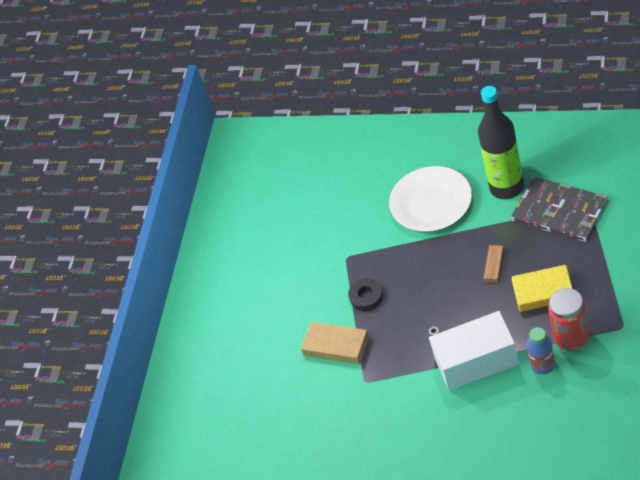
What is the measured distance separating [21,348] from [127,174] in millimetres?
629

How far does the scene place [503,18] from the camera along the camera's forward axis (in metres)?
4.730

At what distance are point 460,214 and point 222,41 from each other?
5.610 feet

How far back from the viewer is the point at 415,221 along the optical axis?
3453 millimetres

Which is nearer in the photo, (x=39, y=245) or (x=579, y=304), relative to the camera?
(x=579, y=304)

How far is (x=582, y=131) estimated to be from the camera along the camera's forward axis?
3.519 meters

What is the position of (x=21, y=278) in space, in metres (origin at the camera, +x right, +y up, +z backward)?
(-0.837, -0.108, -4.505)

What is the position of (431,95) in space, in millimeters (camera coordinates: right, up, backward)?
(319, 414, -4602)

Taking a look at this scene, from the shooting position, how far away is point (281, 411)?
323.6cm

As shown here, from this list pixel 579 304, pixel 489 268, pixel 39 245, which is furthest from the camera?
pixel 39 245

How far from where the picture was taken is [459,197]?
11.373 feet

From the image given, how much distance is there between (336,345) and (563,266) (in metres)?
0.489

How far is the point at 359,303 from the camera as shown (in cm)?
333.6

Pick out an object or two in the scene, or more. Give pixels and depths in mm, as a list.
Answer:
- box [335,343]: 3277 mm

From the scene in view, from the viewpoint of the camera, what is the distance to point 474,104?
4.545 metres

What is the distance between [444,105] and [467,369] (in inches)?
61.39

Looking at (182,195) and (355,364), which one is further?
(182,195)

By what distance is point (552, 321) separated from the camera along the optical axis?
3.128 m
